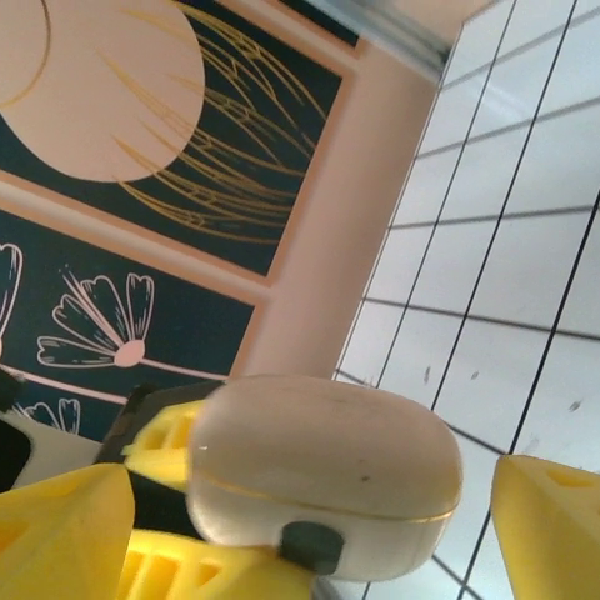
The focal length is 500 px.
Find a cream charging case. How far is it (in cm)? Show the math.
Position in the image: (355, 461)
Opposite edges: (190, 435), (451, 511)
Span in the image = √((451 − 190)² + (511 − 435)²) = 272 px
Actual span ≈ 5.0 cm
Depth = focal length × actual span ÷ span in the image = 500 × 5.0 ÷ 272 = 9.2 cm
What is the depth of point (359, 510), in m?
0.085
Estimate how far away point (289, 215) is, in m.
0.694
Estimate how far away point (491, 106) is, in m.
0.542
